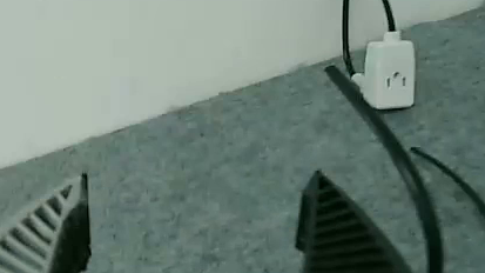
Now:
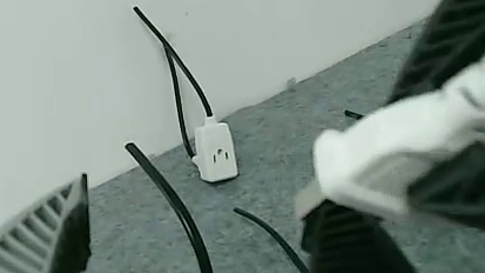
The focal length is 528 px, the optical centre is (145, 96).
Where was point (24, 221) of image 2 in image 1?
on the gripper
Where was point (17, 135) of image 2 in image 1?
[156, 24]
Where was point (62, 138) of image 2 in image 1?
[205, 33]
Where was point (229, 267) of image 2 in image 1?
[398, 216]
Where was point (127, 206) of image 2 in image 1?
[269, 119]
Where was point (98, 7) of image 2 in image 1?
out of view
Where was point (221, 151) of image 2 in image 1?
[398, 74]
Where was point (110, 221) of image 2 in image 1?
[249, 134]
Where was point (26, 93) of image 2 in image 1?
out of view
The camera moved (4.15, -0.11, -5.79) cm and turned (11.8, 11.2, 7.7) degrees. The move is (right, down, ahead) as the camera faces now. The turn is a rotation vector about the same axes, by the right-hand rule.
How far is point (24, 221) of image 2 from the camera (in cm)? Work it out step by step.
In image 1: it moves with the camera, so can't triangulate
Estimated depth ≈ 10.6 cm
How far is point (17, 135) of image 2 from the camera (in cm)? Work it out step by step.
In image 1: (156, 24)
Lens distortion: small
With the camera's turn undone = (156, 24) rotated by (-11.8, -11.2, -7.7) degrees = (50, 139)
Disparity in x = 50 - 17 = 33 px
Pixels from centre = 50 - 145 = -95 px
Depth = (focal length · move right - pixels from centre · move ahead) / disparity = (528 · 4.15 - (-95) · (-5.79)) / 33 = (2191.2 - 550.05) / 33 = 1641.15 / 33 = 49.7 cm
